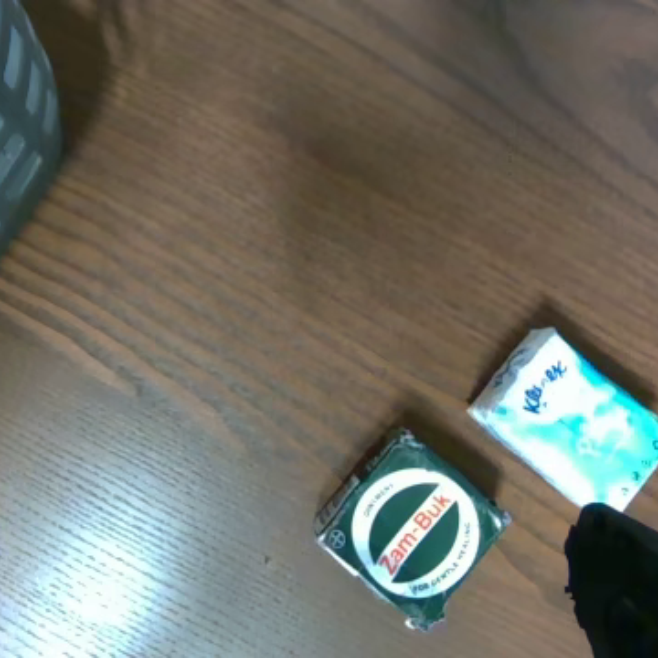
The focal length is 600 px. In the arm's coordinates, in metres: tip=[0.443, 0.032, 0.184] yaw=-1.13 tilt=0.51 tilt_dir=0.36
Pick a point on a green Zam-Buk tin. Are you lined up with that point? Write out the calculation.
Green Zam-Buk tin: at (408, 527)
Going straight down, the gripper lands at: (256, 420)
Offset right in the image ≈ 0.067 m
Offset up in the image ≈ -0.043 m
Image right, in the arm's axes = (cos(yaw), sin(yaw)) = (cos(-1.13), sin(-1.13)) = (0.427, -0.904)
Image up, in the arm's axes = (-sin(yaw), cos(yaw)) = (0.904, 0.427)
Move = offset right × image right + offset up × image up = 0.067 × (0.427, -0.904) + (-0.043) × (0.904, 0.427) = (-0.010, -0.079) m
Goal = tip + move = (0.443, 0.032) + (-0.010, -0.079) = (0.433, -0.047) m
Distance to move = √((-0.010)² + (-0.079)²) = 0.080 m
Lined up (within 0.02 m)? 0.080 ≥ 0.02, so no
